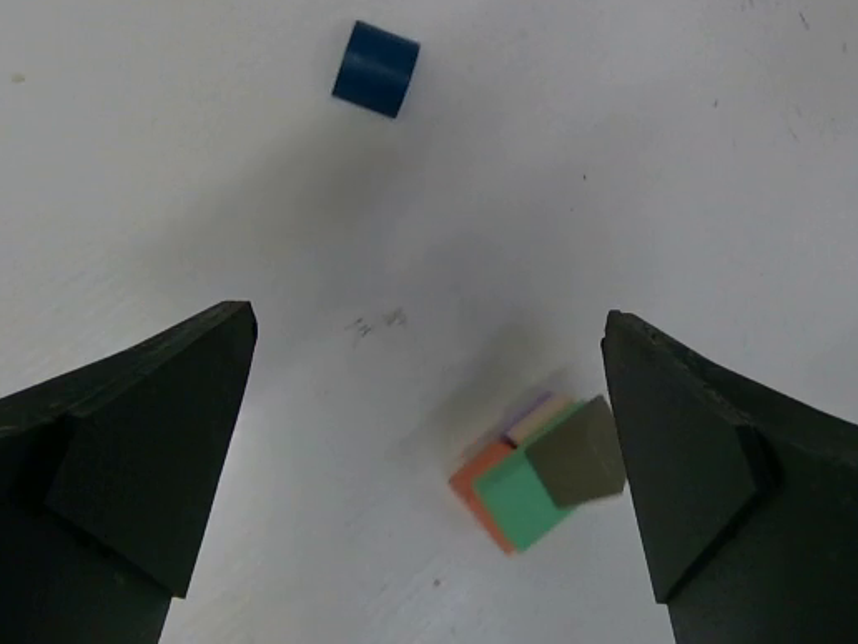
Someone faces the lens and wants the dark blue cube at (378,60). Starting from the green block at (511,493), which way should they reach, their right or left?
(1) left
(2) right
(2)
Is the green block at (511,493) the wrong answer to 'which is more to the right in this image, the green block at (511,493) or the dark blue cube at (378,60)?'
(1) no
(2) yes
(1)
With a dark bar growing down from the image's top, would the dark blue cube at (378,60) stay uncovered longer than the green block at (511,493)?
(1) no
(2) yes
(1)
